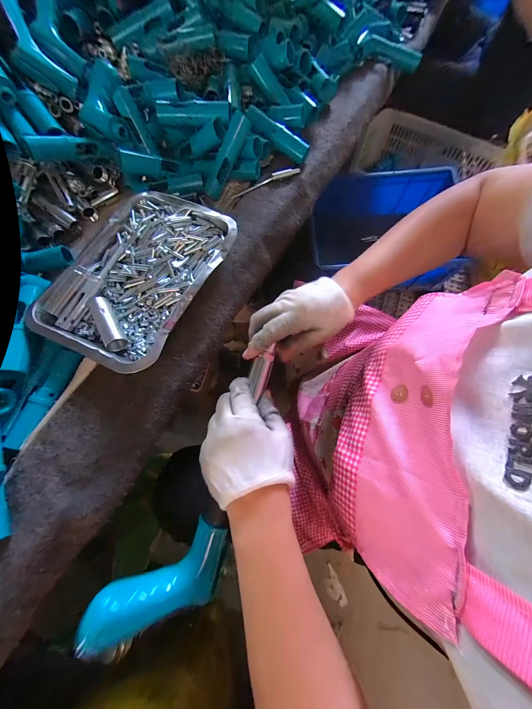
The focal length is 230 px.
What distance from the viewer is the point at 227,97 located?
0.43 metres

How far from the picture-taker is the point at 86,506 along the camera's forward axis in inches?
9.90

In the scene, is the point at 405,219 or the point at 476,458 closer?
the point at 476,458

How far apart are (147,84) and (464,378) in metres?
0.63

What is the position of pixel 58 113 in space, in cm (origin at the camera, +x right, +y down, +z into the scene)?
(-35.7, -41.6, 40.3)

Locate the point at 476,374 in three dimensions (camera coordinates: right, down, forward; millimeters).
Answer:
(152, 14, 169)

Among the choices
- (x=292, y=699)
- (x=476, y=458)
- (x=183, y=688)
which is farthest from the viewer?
(x=183, y=688)

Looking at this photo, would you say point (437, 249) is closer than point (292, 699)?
No

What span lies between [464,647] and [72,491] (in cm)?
33.3

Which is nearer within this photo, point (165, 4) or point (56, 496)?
point (56, 496)

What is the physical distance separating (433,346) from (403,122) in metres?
1.36

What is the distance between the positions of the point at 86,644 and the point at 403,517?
0.27 m

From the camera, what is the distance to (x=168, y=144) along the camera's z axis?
1.369ft

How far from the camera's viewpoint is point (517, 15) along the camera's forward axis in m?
0.80

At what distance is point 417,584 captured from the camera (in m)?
0.15

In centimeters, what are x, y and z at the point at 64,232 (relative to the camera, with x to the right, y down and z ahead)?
(-33.3, -20.2, 38.7)

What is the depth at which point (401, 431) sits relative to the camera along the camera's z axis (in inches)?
7.56

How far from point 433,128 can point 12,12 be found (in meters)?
1.26

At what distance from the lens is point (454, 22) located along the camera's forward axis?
2.557 feet

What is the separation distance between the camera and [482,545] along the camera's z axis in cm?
13.1

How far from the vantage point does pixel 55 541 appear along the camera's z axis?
0.23m

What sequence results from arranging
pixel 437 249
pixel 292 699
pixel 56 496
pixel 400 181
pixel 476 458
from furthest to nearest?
pixel 400 181
pixel 437 249
pixel 56 496
pixel 292 699
pixel 476 458

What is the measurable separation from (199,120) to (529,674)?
642mm
